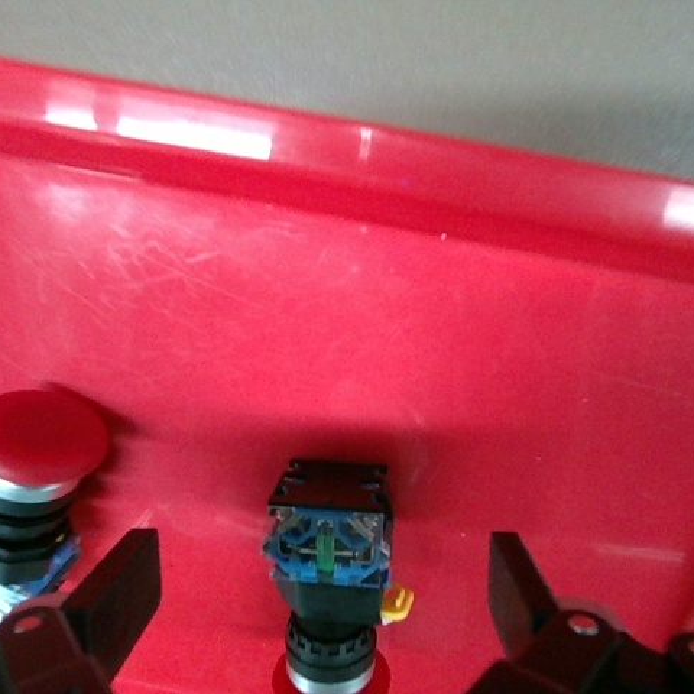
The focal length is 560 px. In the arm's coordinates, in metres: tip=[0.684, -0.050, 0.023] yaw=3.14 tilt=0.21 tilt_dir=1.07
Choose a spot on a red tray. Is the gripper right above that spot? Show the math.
Red tray: at (568, 346)
Going straight down, the gripper lands at: (325, 565)
Offset right in the image ~ 0.070 m
Offset up in the image ~ 0.061 m
Image right, in the arm's axes = (cos(yaw), sin(yaw)) = (cos(3.14), sin(3.14)) = (-1.000, 0.002)
Image up, in the arm's axes = (-sin(yaw), cos(yaw)) = (-0.002, -1.000)
Move = offset right * image right + offset up * image up = 0.070 * (-1.000, 0.002) + 0.061 * (-0.002, -1.000) = (-0.070, -0.061) m
New position = tip + move = (0.684, -0.050) + (-0.070, -0.061) = (0.614, -0.111) m
Length of the move = sqrt((-0.070)**2 + (-0.061)**2) = 0.093 m
Lined up (within 0.02 m)? 0.093 >= 0.02, so no
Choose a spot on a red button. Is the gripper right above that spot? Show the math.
Red button: at (29, 437)
Going straight down, the gripper lands at: (325, 565)
Offset right in the image ~ -0.085 m
Offset up in the image ~ 0.039 m
Image right, in the arm's axes = (cos(yaw), sin(yaw)) = (cos(3.14), sin(3.14)) = (-1.000, 0.002)
Image up, in the arm's axes = (-sin(yaw), cos(yaw)) = (-0.002, -1.000)
Move = offset right * image right + offset up * image up = -0.085 * (-1.000, 0.002) + 0.039 * (-0.002, -1.000) = (0.085, -0.039) m
New position = tip + move = (0.684, -0.050) + (0.085, -0.039) = (0.769, -0.089) m
Length of the move = sqrt(0.085**2 + (-0.039)**2) = 0.094 m
Lined up (within 0.02 m)? 0.094 >= 0.02, so no
